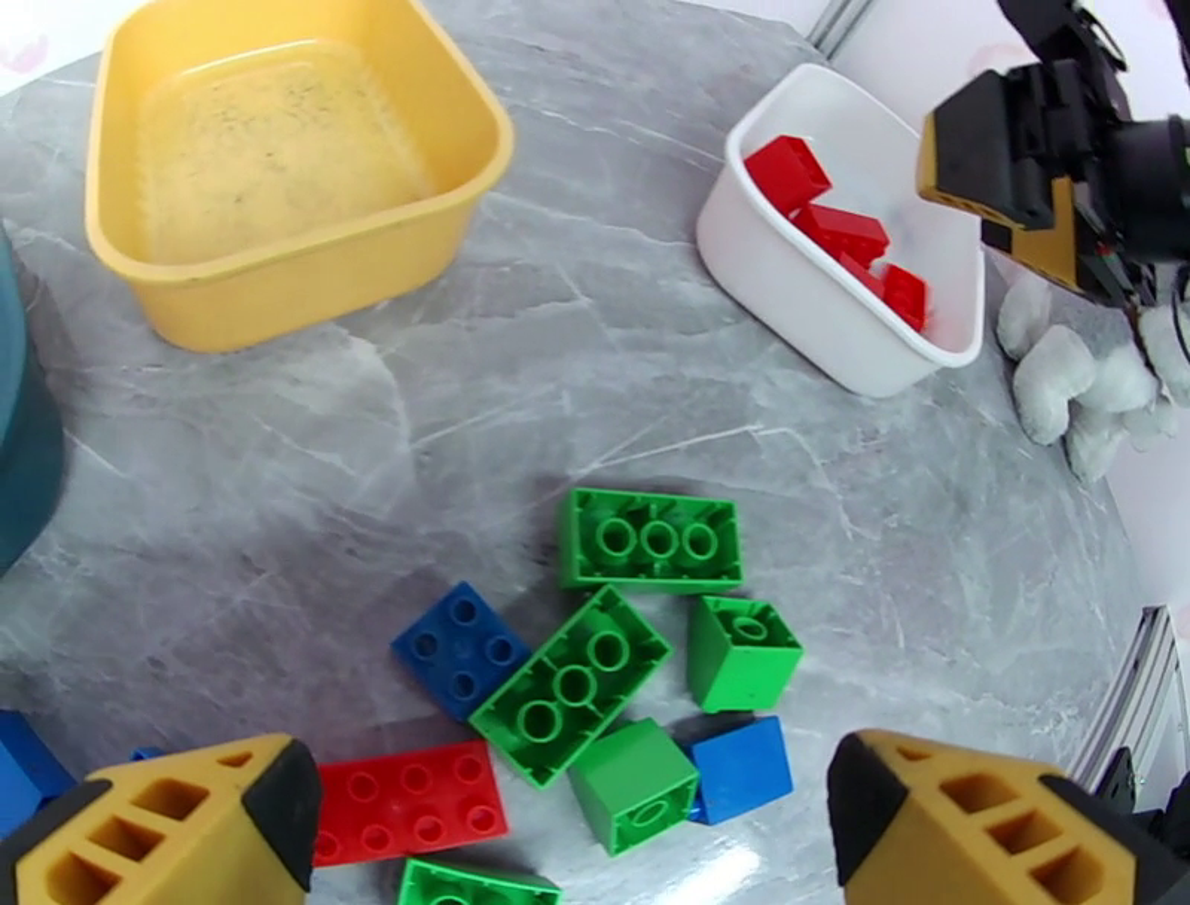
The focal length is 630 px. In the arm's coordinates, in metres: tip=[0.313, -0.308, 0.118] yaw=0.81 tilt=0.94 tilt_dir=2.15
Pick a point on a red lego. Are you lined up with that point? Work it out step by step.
Red lego: pixel (432, 800)
Going straight down, the gripper lands at: (491, 752)
Error right in the picture ≈ -0.018 m
Error up in the picture ≈ -0.016 m
Picture right, in the arm's axes = (cos(yaw), sin(yaw)) = (cos(0.81), sin(0.81)) = (0.689, 0.724)
Picture up, in the arm's axes = (-sin(yaw), cos(yaw)) = (-0.724, 0.689)
Move = error right × picture right + error up × picture up = -0.018 × (0.689, 0.724) + (-0.016) × (-0.724, 0.689) = (-0.001, -0.024) m
Goal = tip + move = (0.313, -0.308) + (-0.001, -0.024) = (0.312, -0.332) m
Distance to move = √((-0.001)² + (-0.024)²) = 0.024 m
Lined up (within 0.02 m)? 0.024 ≥ 0.02, so no
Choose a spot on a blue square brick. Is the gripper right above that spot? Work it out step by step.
Blue square brick: pixel (460, 648)
Going straight down, the gripper lands at: (491, 752)
Error right in the picture ≈ -0.011 m
Error up in the picture ≈ 0.031 m
Picture right, in the arm's axes = (cos(yaw), sin(yaw)) = (cos(0.81), sin(0.81)) = (0.689, 0.724)
Picture up, in the arm's axes = (-sin(yaw), cos(yaw)) = (-0.724, 0.689)
Move = error right × picture right + error up × picture up = -0.011 × (0.689, 0.724) + 0.031 × (-0.724, 0.689) = (-0.030, 0.013) m
Goal = tip + move = (0.313, -0.308) + (-0.030, 0.013) = (0.283, -0.295) m
Distance to move = √((-0.030)² + 0.013²) = 0.033 m
Lined up (within 0.02 m)? 0.033 ≥ 0.02, so no
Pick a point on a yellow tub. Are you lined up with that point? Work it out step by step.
Yellow tub: pixel (295, 158)
Going straight down, the gripper lands at: (491, 752)
Error right in the picture ≈ -0.113 m
Error up in the picture ≈ 0.245 m
Picture right, in the arm's axes = (cos(yaw), sin(yaw)) = (cos(0.81), sin(0.81)) = (0.689, 0.724)
Picture up, in the arm's axes = (-sin(yaw), cos(yaw)) = (-0.724, 0.689)
Move = error right × picture right + error up × picture up = -0.113 × (0.689, 0.724) + 0.245 × (-0.724, 0.689) = (-0.255, 0.087) m
Goal = tip + move = (0.313, -0.308) + (-0.255, 0.087) = (0.058, -0.221) m
Distance to move = √((-0.255)² + 0.087²) = 0.269 m
Lined up (within 0.02 m)? 0.269 ≥ 0.02, so no
